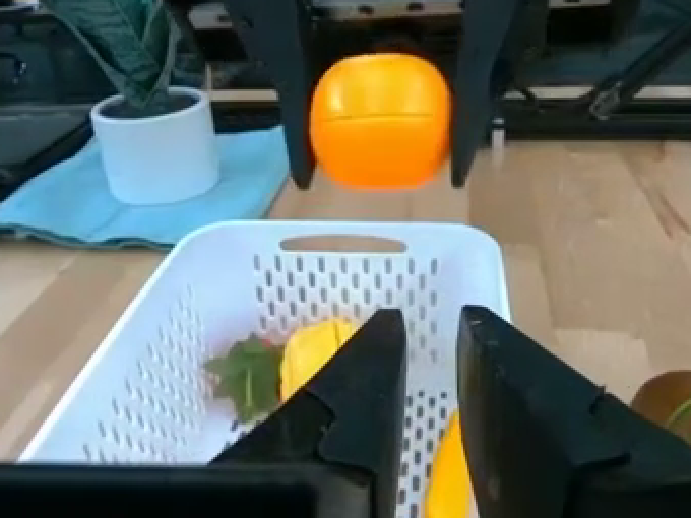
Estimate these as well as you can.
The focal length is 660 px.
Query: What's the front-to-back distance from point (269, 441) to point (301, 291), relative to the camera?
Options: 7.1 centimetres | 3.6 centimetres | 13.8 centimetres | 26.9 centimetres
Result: 26.9 centimetres
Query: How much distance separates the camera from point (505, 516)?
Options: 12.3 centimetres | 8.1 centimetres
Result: 8.1 centimetres
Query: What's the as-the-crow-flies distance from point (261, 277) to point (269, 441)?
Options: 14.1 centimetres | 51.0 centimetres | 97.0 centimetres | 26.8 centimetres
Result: 26.8 centimetres
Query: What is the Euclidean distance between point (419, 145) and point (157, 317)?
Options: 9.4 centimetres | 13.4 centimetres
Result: 13.4 centimetres
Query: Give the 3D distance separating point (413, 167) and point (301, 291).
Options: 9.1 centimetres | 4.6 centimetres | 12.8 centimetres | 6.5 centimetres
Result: 12.8 centimetres
